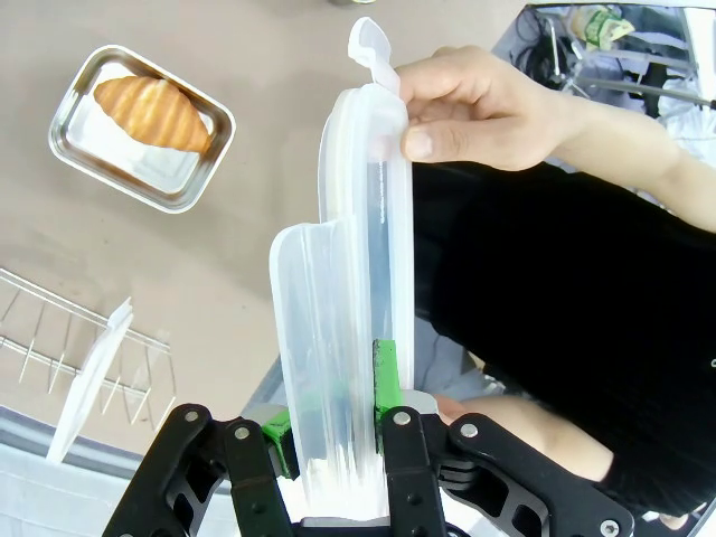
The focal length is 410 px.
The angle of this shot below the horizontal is 52°.
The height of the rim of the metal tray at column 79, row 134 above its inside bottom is 0.044 m.
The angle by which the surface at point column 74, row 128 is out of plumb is 89°.
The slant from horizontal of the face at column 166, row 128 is 27°.
